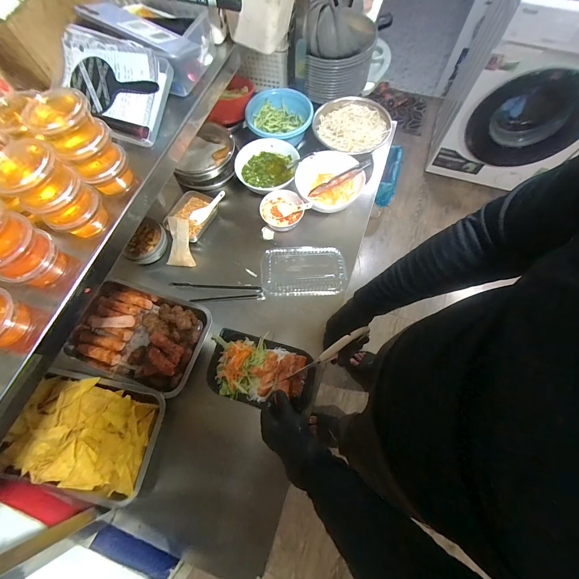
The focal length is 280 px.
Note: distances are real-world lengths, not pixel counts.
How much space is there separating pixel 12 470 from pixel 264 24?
90.1 centimetres

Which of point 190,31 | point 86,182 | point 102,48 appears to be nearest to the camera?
point 86,182

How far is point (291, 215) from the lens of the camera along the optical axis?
758mm

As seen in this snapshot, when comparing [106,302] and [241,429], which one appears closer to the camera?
[106,302]

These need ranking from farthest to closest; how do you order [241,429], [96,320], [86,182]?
1. [241,429]
2. [96,320]
3. [86,182]

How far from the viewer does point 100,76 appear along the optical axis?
379mm

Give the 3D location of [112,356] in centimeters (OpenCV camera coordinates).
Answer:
(-39.6, 15.0, 62.9)

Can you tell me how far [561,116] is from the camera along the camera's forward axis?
1.353 meters

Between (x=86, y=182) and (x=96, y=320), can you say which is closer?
(x=86, y=182)

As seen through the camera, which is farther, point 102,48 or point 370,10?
point 370,10

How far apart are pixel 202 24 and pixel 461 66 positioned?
226.3 centimetres

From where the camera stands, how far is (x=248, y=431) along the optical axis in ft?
3.537

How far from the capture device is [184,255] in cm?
71.1

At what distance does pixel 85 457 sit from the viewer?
532 millimetres

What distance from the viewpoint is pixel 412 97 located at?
214.1cm

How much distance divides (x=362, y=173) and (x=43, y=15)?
2.058 feet

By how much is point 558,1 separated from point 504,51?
180 millimetres

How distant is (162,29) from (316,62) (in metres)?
0.573

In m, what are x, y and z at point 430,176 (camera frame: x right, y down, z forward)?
(0.921, -0.733, 1.833)

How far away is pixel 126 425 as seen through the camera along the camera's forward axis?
57.7cm

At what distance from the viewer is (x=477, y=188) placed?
5.828ft

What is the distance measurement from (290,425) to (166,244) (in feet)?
1.677

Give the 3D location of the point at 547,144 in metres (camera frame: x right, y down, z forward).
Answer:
(1.325, -0.743, 1.448)
